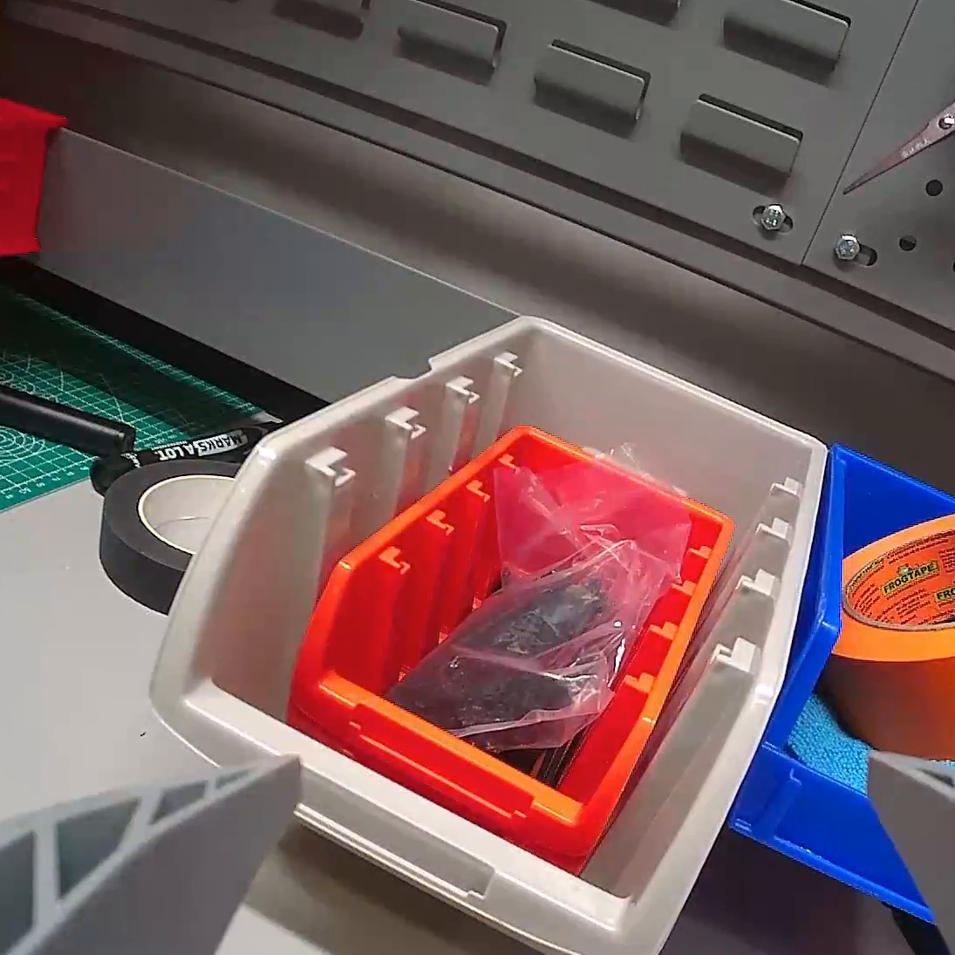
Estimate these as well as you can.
Is the beige bin near 448,841 small enough across to fit a 100 millimetres opening? (Y/N) -> N
Is it the orange-red bin near 448,768 or the beige bin near 448,841 that's farther from the camera? -> the orange-red bin
Estimate the real-world distance between the blue bin near 814,805 and the orange-red bin near 448,768. -> approximately 105 millimetres
